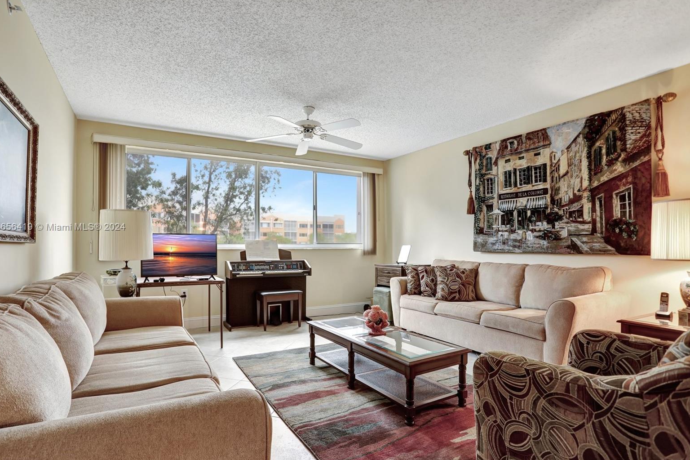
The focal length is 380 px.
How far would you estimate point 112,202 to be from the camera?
4488 millimetres

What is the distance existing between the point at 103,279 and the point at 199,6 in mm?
3148

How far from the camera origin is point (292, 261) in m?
5.27

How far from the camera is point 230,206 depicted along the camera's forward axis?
5.34 metres

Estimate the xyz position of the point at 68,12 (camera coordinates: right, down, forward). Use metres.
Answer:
(-1.73, -1.36, 2.35)

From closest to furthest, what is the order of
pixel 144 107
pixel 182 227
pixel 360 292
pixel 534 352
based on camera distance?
1. pixel 534 352
2. pixel 144 107
3. pixel 182 227
4. pixel 360 292

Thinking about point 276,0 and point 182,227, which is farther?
point 182,227

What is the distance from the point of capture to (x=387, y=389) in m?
2.70

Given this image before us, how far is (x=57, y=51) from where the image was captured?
283cm

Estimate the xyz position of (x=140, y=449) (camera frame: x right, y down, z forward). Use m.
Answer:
(-0.55, 0.59, 1.03)

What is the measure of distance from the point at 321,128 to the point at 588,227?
2.80 metres

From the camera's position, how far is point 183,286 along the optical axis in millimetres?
4850

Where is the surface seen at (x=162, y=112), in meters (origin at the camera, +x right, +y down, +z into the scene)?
(-2.00, -1.29, 4.15)

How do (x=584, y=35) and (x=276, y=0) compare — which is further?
(x=584, y=35)

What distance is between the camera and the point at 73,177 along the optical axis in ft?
13.6

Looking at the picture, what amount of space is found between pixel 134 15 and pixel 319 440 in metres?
2.80

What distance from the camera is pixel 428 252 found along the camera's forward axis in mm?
5653

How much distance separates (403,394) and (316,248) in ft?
11.6

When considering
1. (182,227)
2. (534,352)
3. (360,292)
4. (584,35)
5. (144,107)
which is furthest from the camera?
(360,292)

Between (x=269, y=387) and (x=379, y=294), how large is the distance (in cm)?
274

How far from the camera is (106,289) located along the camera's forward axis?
447 centimetres

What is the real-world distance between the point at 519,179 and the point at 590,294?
5.12 feet

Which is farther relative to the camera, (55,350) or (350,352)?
(350,352)
